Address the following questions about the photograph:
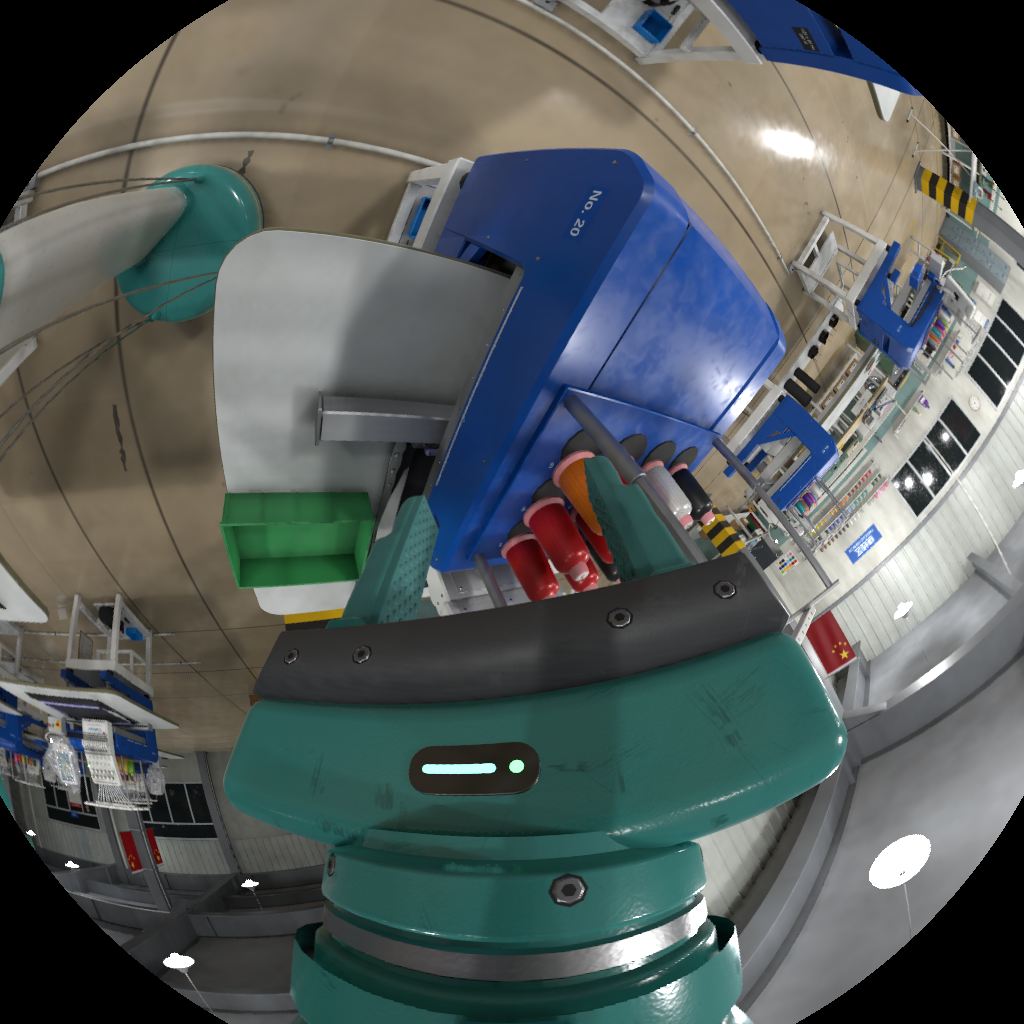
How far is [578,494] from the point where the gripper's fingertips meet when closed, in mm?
277

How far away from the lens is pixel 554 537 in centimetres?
45.9

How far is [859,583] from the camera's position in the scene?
458.7 centimetres

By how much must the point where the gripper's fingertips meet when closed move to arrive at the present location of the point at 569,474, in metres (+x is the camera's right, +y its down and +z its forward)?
(0.073, -0.039, 0.275)

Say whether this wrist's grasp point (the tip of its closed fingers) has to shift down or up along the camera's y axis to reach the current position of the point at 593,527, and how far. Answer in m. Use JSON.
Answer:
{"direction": "down", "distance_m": 0.025}

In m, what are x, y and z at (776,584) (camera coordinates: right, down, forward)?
(5.755, 1.577, 6.063)

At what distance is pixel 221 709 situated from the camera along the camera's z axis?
370.2 cm

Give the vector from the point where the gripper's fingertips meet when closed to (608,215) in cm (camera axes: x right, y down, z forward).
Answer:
(9.2, -27.0, 8.7)

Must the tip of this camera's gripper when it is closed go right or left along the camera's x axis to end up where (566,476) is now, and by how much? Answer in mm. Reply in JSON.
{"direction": "right", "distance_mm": 69}

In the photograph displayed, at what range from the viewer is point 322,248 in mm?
314

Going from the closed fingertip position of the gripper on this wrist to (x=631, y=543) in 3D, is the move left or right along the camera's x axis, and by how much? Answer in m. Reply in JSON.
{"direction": "right", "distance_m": 0.035}

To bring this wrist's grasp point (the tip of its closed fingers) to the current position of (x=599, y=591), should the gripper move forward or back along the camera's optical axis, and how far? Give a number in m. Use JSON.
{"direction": "back", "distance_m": 0.088}

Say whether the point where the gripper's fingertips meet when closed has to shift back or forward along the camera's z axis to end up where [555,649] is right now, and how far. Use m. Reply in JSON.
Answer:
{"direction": "back", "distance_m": 0.097}

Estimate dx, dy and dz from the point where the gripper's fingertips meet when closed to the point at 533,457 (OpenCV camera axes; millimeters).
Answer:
(28, -58, 261)

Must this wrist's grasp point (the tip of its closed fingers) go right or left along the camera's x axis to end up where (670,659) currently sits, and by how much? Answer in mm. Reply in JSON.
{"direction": "right", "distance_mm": 27}

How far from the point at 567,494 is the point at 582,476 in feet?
0.107

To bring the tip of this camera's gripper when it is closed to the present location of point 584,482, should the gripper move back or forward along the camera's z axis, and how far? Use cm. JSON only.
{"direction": "forward", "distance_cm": 26.1}

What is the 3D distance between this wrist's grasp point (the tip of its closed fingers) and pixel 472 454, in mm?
318

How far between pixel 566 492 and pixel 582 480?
0.099 feet

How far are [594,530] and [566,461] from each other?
0.092m
